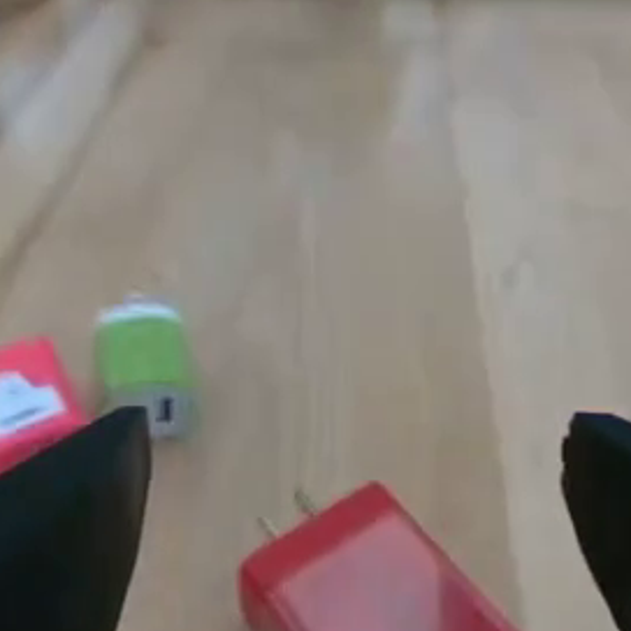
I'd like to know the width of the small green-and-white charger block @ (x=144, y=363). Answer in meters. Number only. 0.028
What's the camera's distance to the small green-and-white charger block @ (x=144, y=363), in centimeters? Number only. 23.3
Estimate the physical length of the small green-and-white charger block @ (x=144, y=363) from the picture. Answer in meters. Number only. 0.047
